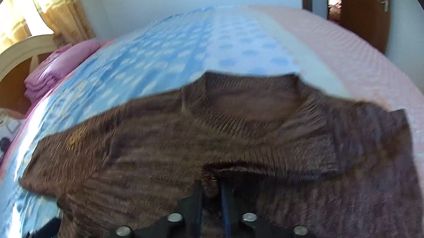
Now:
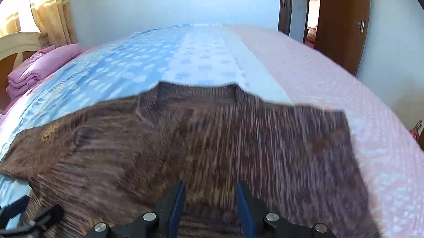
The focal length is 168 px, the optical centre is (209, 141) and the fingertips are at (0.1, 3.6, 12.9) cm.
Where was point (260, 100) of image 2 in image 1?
[323, 94]
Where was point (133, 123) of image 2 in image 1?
[182, 126]
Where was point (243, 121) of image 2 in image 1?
[308, 121]
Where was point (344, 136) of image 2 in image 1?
[406, 139]
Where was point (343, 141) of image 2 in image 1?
[406, 145]
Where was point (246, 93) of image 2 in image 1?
[308, 85]
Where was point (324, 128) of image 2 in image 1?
[387, 129]
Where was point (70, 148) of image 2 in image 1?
[103, 161]
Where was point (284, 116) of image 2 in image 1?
[347, 113]
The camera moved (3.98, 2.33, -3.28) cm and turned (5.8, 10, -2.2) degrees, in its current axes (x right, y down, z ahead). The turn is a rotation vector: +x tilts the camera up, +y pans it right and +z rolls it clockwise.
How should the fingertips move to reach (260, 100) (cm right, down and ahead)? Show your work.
Match in image 1: (323, 94)
Lens distortion: too large to triangulate
Estimated depth ≈ 22.1 cm
Right of the camera ≈ 7.1 cm
Down from the camera ≈ -5.7 cm
Offset = (right, down, depth) − fingertips = (7.1, -5.7, 22.1) − (0.1, 3.6, 12.9) = (7.0, -9.3, 9.2) cm
Between the fingers? no
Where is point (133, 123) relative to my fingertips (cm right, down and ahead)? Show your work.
Match in image 1: (182, 126)
Lens distortion: too large to triangulate
Estimated depth ≈ 20.4 cm
Right of the camera ≈ -9.9 cm
Down from the camera ≈ -2.4 cm
Offset = (right, down, depth) − fingertips = (-9.9, -2.4, 20.4) − (0.1, 3.6, 12.9) = (-10.0, -6.0, 7.5) cm
Between the fingers? no
